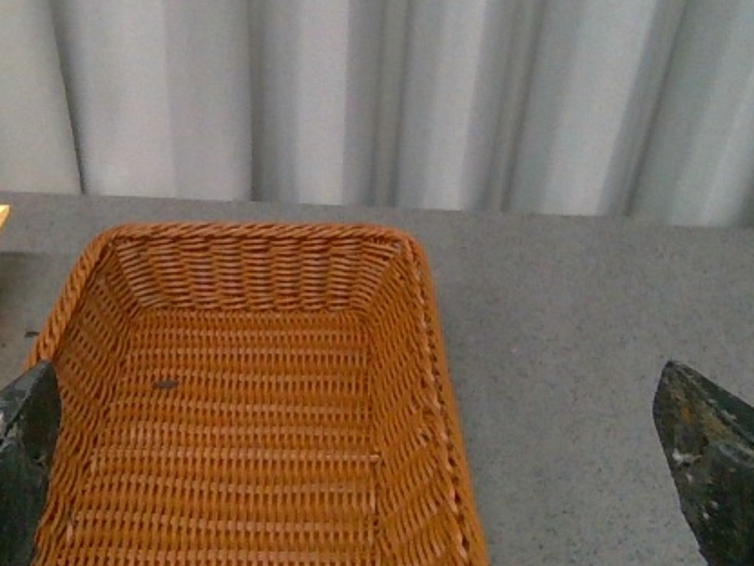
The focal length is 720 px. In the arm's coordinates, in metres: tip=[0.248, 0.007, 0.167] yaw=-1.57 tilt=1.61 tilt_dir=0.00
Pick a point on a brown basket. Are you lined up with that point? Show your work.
Brown basket: pixel (249, 447)
Going straight down, the gripper lands: below the image
Gap right in the image ≈ -0.036 m
Gap up in the image ≈ 0.239 m
Image right, in the arm's axes = (cos(yaw), sin(yaw)) = (cos(-1.57), sin(-1.57)) = (0.001, -1.000)
Image up, in the arm's axes = (-sin(yaw), cos(yaw)) = (1.000, 0.001)
Move = gap right × image right + gap up × image up = -0.036 × (0.001, -1.000) + 0.239 × (1.000, 0.001) = (0.239, 0.036) m
Goal = tip + move = (0.248, 0.007) + (0.239, 0.036) = (0.487, 0.043) m
Distance to move = √(0.239² + 0.036²) = 0.242 m
Lined up (within 0.02 m)? 0.242 ≥ 0.02, so no
